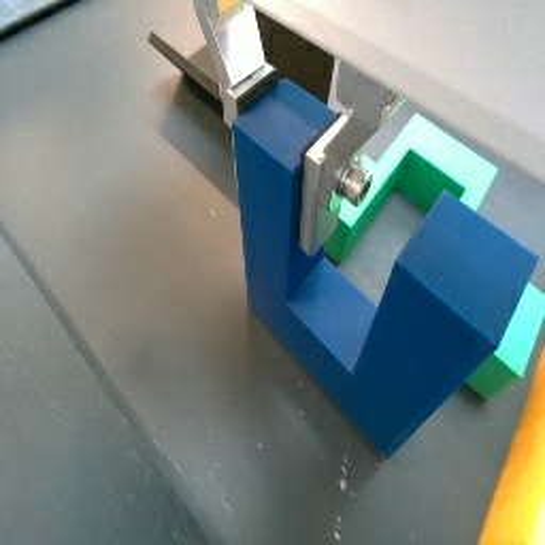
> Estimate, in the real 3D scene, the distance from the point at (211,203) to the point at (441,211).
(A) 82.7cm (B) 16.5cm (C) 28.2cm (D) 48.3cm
(B)
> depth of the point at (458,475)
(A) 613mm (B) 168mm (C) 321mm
(B)
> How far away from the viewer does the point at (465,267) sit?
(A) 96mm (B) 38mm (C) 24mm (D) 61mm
(A)
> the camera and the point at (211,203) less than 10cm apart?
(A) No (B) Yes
(A)
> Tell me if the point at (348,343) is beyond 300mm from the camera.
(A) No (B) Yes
(A)
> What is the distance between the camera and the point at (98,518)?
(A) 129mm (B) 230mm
(A)
